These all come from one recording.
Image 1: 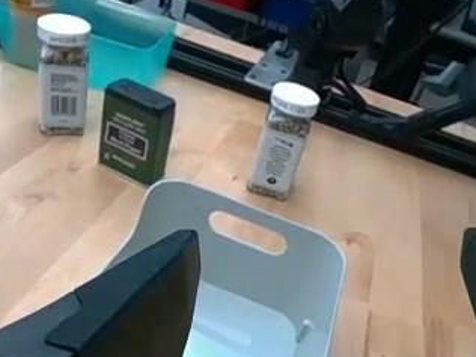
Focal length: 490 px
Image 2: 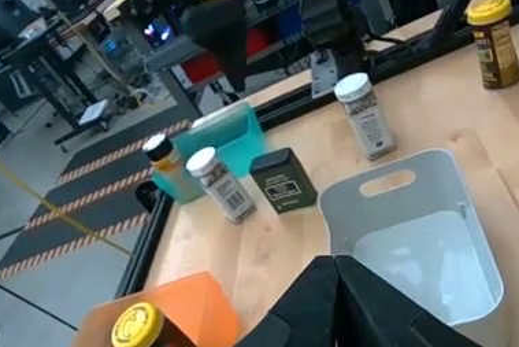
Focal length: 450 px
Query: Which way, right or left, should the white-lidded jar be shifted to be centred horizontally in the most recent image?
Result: left
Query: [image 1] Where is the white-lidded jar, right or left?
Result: left
